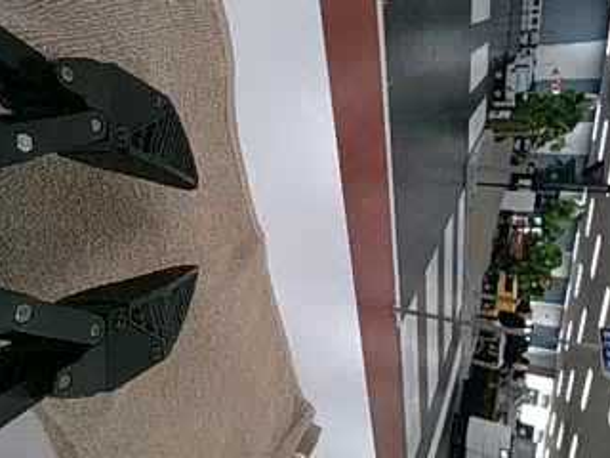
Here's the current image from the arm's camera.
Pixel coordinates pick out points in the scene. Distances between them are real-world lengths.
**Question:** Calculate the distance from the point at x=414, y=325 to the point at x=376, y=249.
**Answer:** 1.52 metres

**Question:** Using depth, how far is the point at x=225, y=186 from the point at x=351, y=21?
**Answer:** 2.42 metres

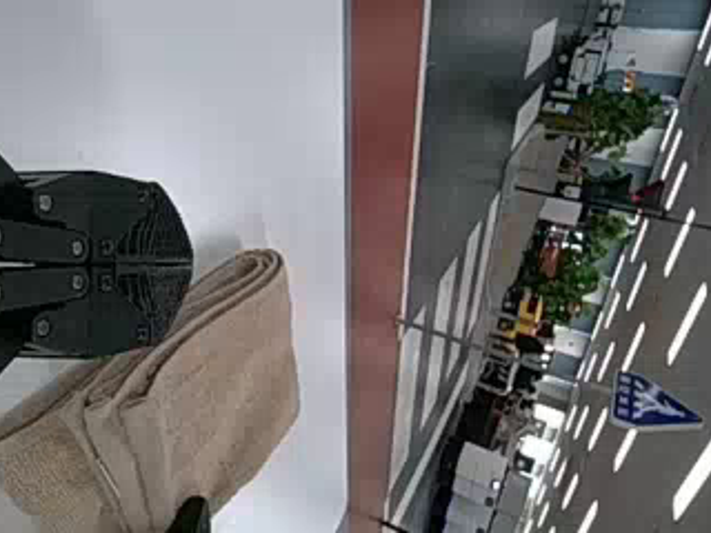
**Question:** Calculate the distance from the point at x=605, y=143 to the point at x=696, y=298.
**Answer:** 3.30 metres

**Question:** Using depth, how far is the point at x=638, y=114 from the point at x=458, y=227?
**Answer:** 5.67 metres

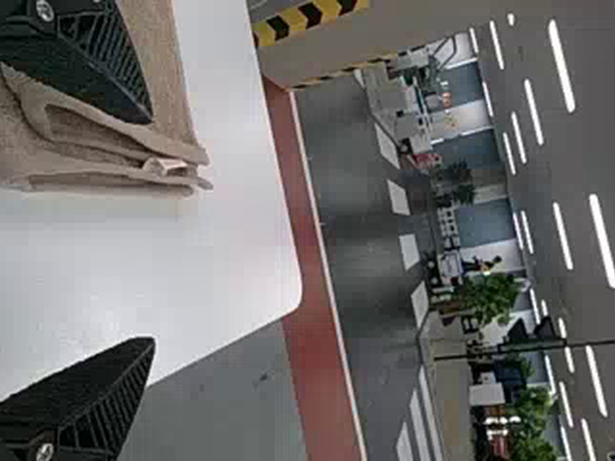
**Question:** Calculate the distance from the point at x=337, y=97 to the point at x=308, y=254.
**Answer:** 2.54 metres

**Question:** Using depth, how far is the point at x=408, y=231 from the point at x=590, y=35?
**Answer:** 4.03 metres

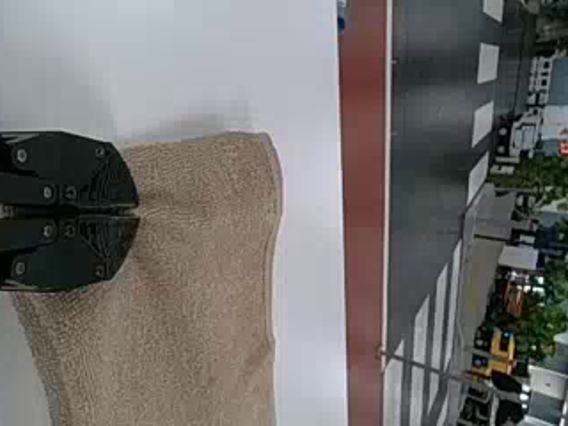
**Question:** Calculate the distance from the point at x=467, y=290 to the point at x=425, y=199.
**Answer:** 3.77 metres

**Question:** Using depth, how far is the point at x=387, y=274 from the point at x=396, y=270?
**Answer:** 0.25 metres

